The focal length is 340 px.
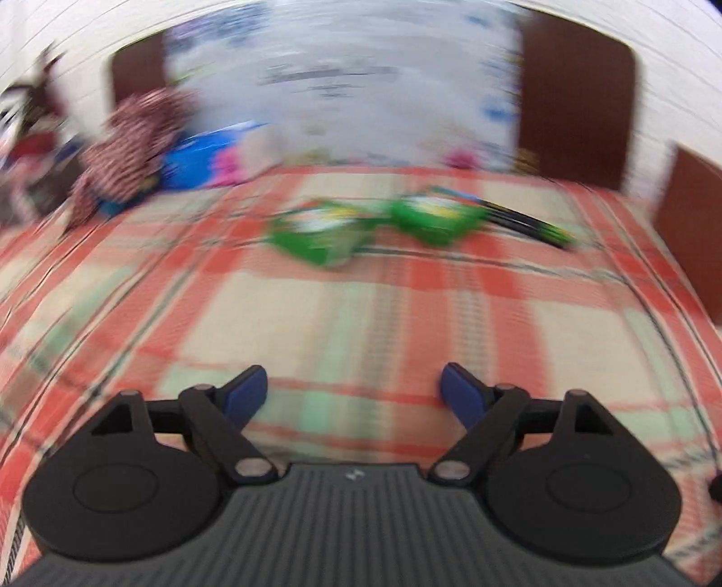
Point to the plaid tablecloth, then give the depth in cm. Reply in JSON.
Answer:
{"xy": [361, 316], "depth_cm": 19.3}

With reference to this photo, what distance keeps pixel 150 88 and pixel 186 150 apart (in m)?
0.190

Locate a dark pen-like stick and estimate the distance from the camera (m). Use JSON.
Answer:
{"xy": [528, 221], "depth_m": 0.266}

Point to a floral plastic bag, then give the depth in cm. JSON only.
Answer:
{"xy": [361, 90], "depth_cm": 37.9}

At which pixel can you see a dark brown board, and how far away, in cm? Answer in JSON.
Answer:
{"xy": [578, 104], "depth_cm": 32.6}

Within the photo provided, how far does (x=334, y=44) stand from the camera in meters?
0.345

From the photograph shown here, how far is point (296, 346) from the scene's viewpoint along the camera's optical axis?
0.177 metres

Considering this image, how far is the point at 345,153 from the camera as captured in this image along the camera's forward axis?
43.5 centimetres

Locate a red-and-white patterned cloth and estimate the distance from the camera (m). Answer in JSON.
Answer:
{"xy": [131, 140], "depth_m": 0.316}

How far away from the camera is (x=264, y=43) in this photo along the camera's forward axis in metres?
0.351

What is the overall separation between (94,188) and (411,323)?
0.409 m

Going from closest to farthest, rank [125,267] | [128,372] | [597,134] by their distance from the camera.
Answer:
[128,372], [125,267], [597,134]

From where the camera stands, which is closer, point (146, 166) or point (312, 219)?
point (312, 219)

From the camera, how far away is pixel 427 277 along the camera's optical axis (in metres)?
0.220

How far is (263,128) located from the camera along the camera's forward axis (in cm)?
39.4

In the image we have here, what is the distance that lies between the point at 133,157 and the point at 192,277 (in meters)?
0.227

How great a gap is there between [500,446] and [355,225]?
0.194 meters

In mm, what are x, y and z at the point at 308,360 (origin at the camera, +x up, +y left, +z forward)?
(-34, 22, 168)

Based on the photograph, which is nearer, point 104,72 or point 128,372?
point 128,372

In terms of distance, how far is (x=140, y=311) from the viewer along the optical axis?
20.1cm

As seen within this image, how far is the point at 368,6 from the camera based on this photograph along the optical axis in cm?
30.9

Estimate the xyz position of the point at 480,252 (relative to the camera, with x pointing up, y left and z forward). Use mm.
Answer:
(31, -99, 244)

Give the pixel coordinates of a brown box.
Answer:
[691,226]
